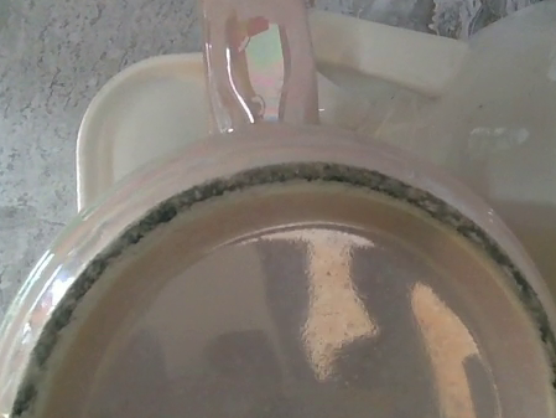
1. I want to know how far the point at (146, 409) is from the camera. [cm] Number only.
6.7
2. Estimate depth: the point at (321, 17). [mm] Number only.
127
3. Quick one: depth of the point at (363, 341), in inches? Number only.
2.8
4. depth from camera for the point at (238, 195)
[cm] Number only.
6.2
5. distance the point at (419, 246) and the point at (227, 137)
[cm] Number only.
3.1
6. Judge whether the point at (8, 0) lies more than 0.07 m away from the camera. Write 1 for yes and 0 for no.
1
